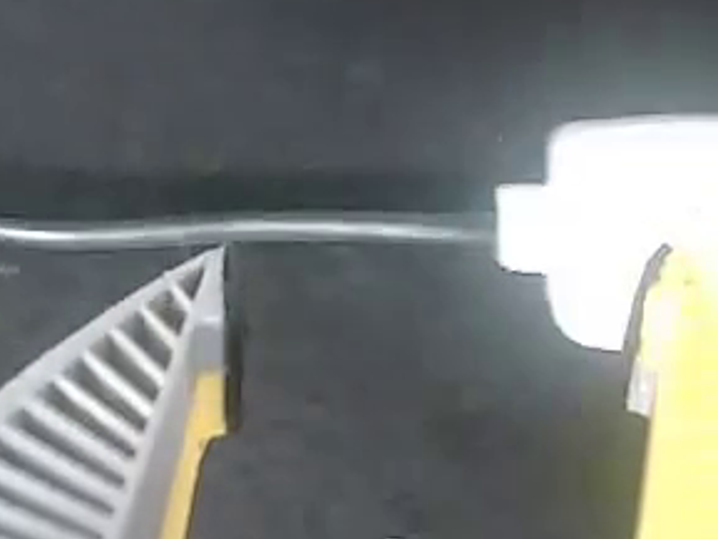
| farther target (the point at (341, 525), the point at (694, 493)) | the point at (341, 525) |
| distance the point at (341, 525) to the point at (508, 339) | 4 centimetres |
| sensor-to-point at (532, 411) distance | 18 centimetres |
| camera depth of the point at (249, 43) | 16 centimetres |
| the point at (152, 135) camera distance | 17 centimetres |
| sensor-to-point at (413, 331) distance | 18 centimetres |
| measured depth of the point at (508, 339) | 18 centimetres |
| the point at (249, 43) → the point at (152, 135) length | 2 centimetres |
